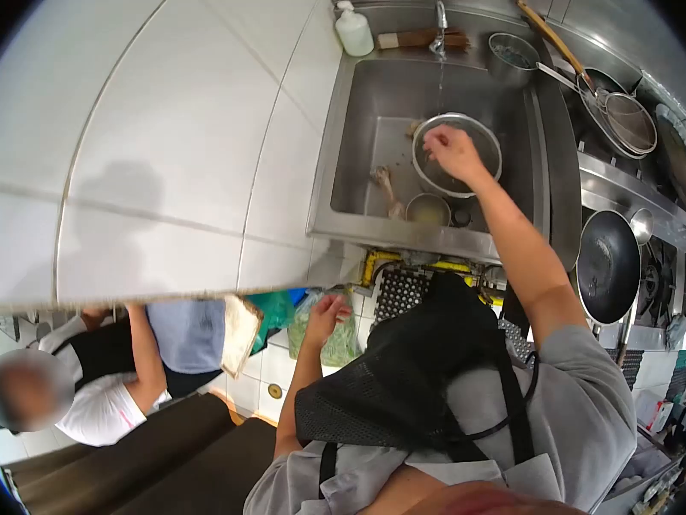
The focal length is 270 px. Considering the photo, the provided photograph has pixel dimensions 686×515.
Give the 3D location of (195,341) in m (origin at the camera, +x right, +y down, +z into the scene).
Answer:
(-0.354, 0.197, 0.538)

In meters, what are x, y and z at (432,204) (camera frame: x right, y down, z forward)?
(0.317, -0.190, 0.883)

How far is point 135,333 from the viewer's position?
1.656ft

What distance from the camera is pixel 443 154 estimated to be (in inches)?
15.52

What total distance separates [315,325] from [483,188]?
0.416 metres

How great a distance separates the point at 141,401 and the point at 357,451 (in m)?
0.625

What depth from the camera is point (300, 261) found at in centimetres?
64.5

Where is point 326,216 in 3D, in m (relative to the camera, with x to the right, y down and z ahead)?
(-0.042, -0.102, 0.654)

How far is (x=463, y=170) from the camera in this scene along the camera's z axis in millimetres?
378

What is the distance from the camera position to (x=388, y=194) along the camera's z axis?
91.1 cm

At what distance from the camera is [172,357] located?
1.716 feet

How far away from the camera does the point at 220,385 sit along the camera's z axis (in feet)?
5.096

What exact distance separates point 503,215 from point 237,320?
0.582 m

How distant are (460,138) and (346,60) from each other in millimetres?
531

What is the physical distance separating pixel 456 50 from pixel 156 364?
130.2 centimetres

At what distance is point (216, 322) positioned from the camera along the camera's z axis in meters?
0.579

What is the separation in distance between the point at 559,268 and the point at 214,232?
50.4cm

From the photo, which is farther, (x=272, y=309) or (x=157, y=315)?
(x=272, y=309)

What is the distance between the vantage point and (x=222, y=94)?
0.317 m
